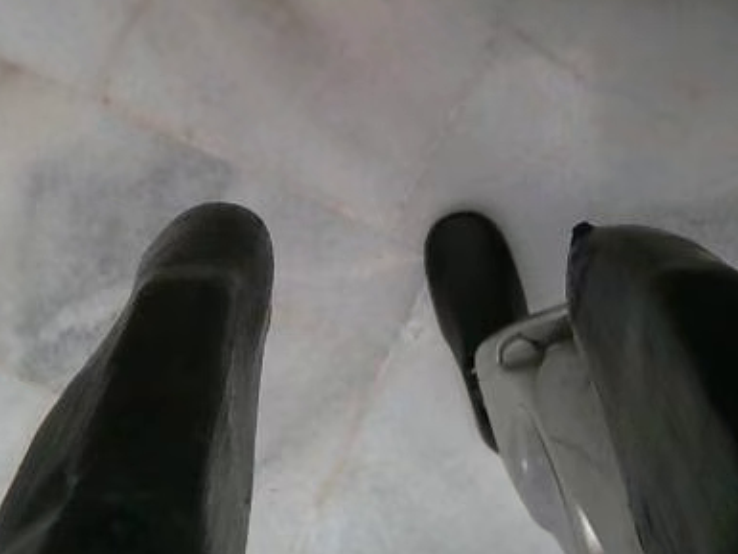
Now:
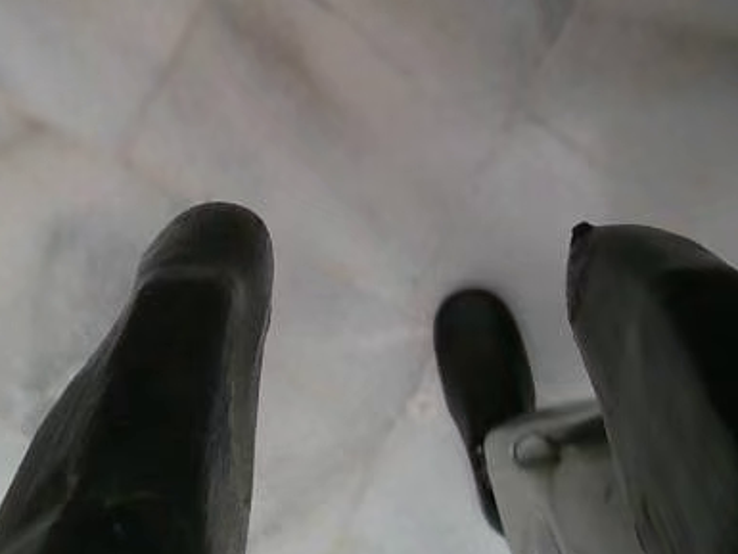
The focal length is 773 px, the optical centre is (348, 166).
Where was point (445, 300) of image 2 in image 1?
[435, 224]
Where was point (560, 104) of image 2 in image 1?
[546, 20]
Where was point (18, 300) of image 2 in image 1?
[3, 245]
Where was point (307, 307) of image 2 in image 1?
[296, 239]
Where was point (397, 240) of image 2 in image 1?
[384, 167]
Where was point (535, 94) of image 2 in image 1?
[520, 11]
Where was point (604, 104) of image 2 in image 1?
[591, 18]
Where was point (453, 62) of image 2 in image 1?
out of view
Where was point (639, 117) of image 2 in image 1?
[627, 30]
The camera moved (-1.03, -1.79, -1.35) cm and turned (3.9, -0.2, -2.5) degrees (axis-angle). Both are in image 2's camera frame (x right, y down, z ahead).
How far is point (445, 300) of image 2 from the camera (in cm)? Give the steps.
In image 1: (435, 224)
Lens distortion: small
Corrected for the turn = (435, 224) rotated by (-3.9, 0.2, 2.5) degrees = (435, 281)
Shift in y = 281 - 300 = -19 px
Pixels from centre = 281 - 166 = 115 px
Depth = (focal length * move down - pixels from centre * move ahead) / shift = (773 * (-1.79) - 115 * (-1.35)) / (-19) = (-1383.67 - (-155.25)) / (-19) = -1228.42 / (-19) = 64.7 cm
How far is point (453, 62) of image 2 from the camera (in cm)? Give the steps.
In image 1: out of view, so can't triangulate
Depth ≈ 66.4 cm
